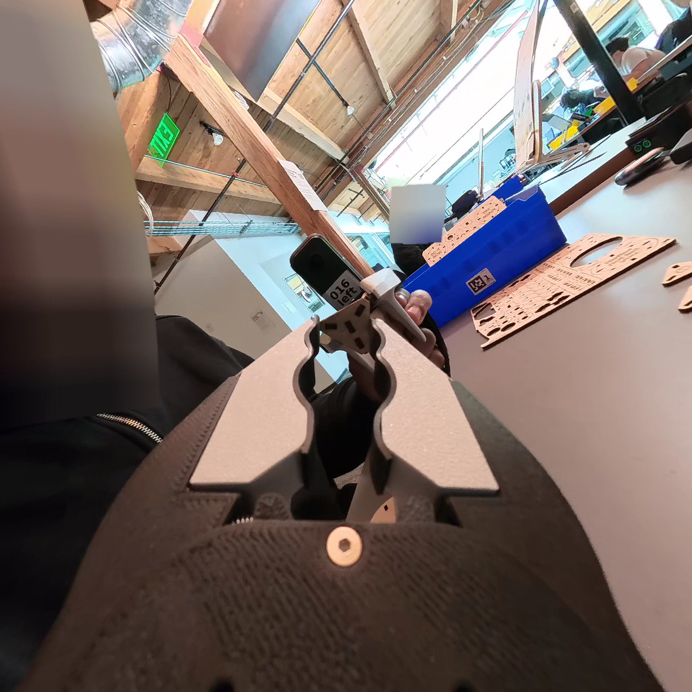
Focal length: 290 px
Distance between the surface at (x=488, y=7) and the surface at (x=35, y=566) please
23.9 feet
Distance between the surface at (x=214, y=432) and the surface at (x=87, y=432) please
0.8 feet
Distance between the surface at (x=189, y=61) and the surface at (x=329, y=218) please
4.2 feet
How far does the camera sit from the surface at (x=35, y=566)?
0.6 feet
